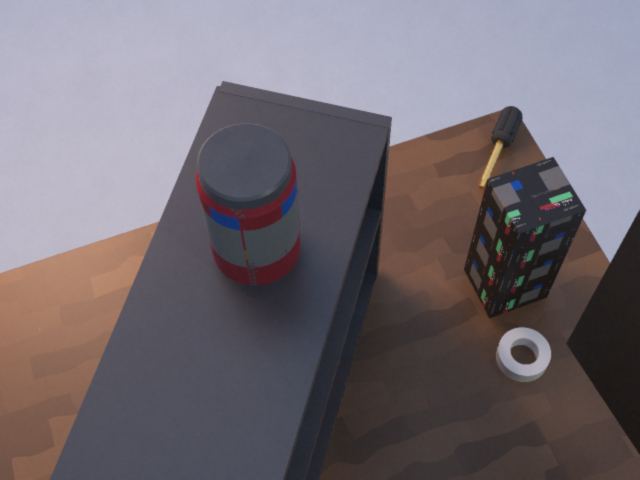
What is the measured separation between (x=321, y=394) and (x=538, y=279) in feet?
1.001

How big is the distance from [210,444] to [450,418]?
391 mm

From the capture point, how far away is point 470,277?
3.558 feet

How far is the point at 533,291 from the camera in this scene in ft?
3.430

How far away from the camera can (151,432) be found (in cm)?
69.7

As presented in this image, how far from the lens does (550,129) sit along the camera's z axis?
207.0cm

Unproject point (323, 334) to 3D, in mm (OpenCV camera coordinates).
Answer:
(3, 75, 735)

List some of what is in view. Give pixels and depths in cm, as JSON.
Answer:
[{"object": "screwdriver", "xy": [502, 137], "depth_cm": 116.4}]

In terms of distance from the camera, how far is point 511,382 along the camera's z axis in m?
1.029

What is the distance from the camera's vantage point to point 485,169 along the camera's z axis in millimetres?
1151

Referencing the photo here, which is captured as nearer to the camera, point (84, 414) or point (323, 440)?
point (84, 414)

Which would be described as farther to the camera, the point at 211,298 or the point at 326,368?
the point at 326,368

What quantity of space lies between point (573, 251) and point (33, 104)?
4.718 feet

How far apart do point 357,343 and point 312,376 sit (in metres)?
0.340

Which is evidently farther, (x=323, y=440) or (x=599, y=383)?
(x=323, y=440)

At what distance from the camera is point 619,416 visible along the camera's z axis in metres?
0.881

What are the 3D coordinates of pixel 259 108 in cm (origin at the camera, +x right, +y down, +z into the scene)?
(-5.6, -12.1, 84.8)

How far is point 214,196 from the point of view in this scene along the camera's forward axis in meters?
0.651
